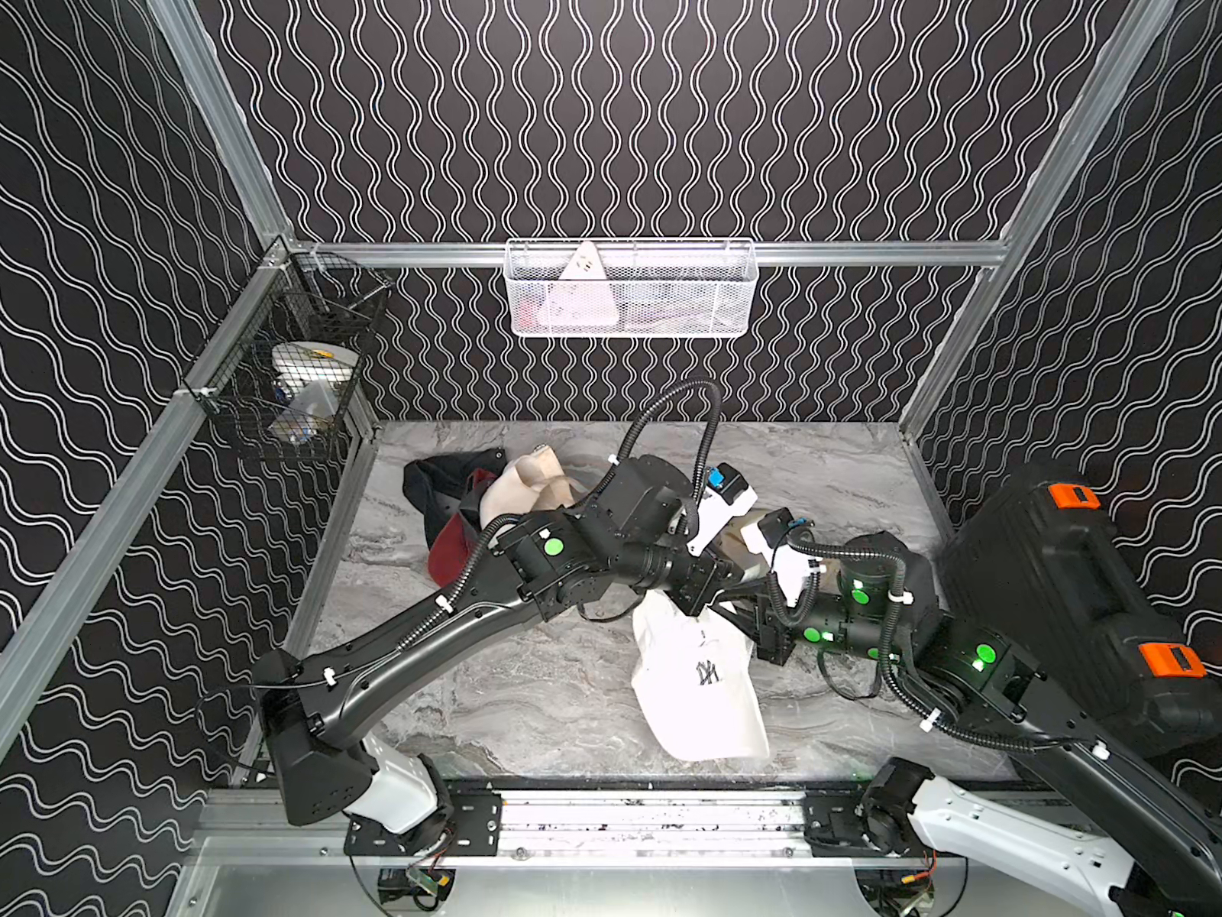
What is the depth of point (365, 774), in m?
0.45
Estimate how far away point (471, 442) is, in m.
1.20
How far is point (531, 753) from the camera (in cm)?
82.3
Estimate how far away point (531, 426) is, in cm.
124.3
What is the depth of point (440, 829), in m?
0.67
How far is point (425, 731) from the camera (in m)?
0.84
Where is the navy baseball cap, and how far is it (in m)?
(442, 481), 0.996 m
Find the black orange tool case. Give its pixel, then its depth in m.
(1031, 542), 0.782 m
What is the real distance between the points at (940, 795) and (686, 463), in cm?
69.8
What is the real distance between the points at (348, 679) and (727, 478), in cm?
37.1
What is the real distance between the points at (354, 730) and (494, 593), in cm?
14.1
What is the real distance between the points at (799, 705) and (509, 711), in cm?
44.0
